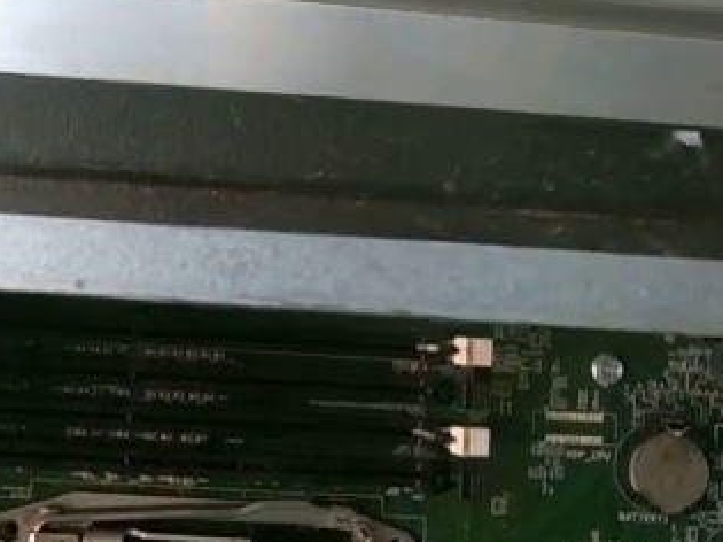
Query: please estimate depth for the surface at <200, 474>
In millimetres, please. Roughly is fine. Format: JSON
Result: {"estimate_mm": 220}
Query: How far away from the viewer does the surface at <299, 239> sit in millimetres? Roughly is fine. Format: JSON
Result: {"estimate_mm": 78}
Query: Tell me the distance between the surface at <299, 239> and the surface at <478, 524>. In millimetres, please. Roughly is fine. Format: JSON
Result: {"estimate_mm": 172}
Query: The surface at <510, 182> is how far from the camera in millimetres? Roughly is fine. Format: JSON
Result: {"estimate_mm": 82}
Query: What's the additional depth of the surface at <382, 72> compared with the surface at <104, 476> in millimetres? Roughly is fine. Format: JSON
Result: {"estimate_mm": 46}
